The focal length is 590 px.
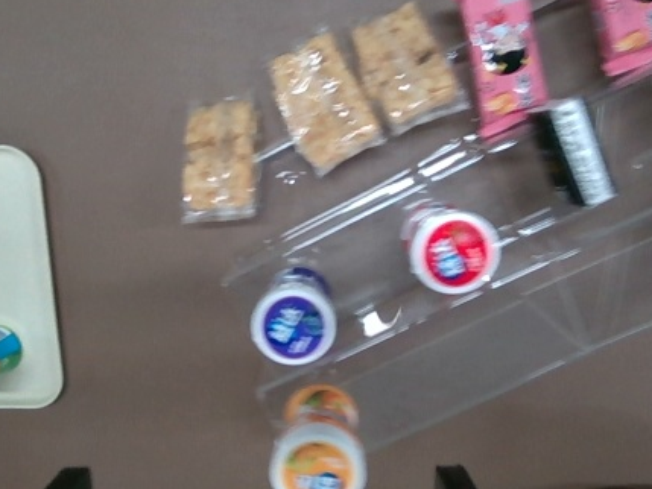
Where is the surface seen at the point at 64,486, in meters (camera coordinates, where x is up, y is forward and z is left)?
(-0.053, 0.122, 0.057)

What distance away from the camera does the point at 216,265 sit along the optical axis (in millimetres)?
568

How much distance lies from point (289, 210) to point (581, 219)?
272mm

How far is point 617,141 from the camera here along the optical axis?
0.541 meters

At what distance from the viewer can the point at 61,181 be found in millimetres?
559

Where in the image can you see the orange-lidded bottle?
[318, 465]

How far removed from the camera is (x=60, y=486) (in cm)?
12.2

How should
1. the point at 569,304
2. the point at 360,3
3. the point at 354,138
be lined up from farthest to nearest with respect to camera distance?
the point at 569,304 → the point at 360,3 → the point at 354,138

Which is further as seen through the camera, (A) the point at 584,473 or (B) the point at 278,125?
(A) the point at 584,473

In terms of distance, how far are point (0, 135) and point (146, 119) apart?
14.5cm

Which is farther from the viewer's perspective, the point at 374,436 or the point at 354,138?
the point at 374,436

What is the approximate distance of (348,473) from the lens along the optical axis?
35.0 centimetres

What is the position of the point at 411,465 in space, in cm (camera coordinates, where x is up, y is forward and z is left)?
(-22.9, 59.8, -8.8)

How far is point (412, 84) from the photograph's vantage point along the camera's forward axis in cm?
48.9

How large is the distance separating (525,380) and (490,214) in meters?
0.170

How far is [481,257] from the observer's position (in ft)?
1.283

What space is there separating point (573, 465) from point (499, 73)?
1.308 ft

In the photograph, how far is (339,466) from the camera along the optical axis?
0.349m
